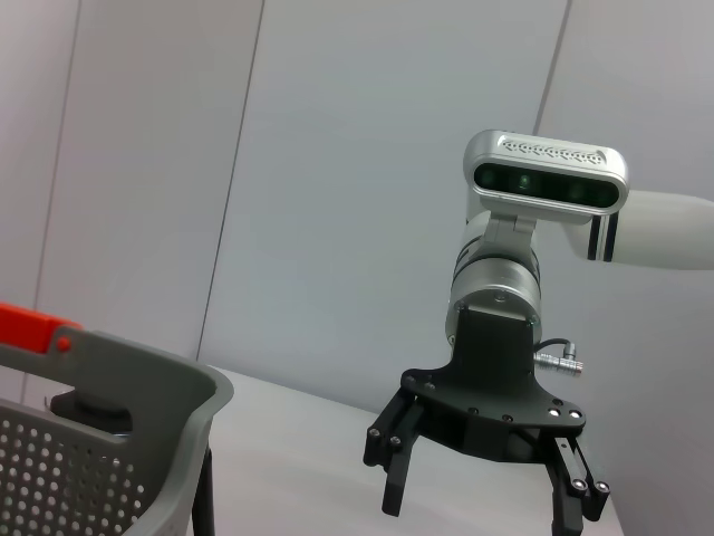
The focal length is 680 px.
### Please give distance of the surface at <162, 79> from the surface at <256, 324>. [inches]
About 14.9in apart.

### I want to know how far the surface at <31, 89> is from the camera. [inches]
Approximately 20.7in.

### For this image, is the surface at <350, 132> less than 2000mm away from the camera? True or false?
true

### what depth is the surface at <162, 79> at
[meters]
The depth is 0.698m.

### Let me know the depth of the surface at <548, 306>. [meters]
Estimated at 0.857m.

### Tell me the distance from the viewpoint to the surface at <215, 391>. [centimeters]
That's 37.0cm.

